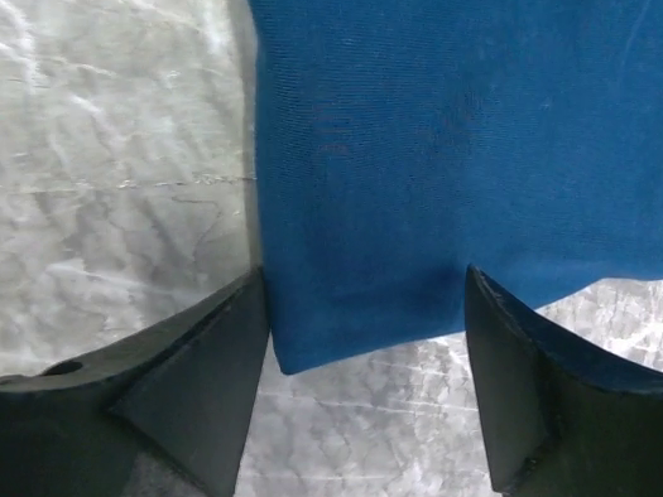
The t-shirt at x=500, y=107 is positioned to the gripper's right.
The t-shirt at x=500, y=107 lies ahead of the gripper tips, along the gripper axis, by 39 mm.
